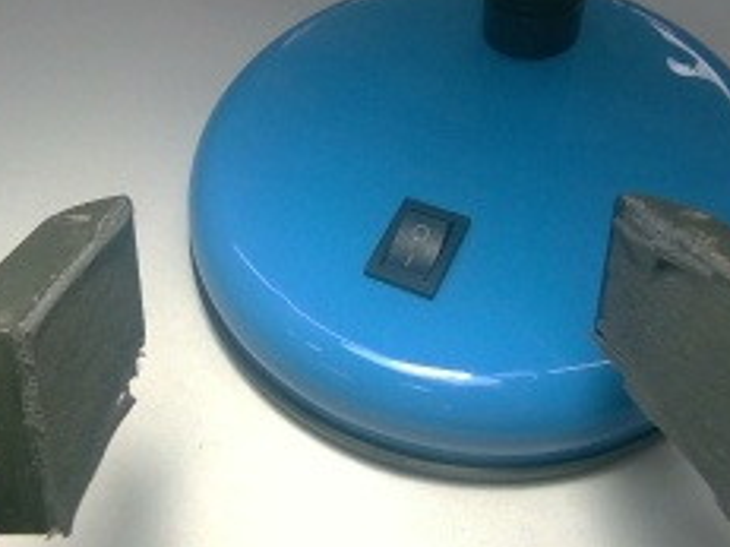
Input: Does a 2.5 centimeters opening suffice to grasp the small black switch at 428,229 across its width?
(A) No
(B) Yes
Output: B
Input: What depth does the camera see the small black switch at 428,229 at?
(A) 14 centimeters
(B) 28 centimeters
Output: A
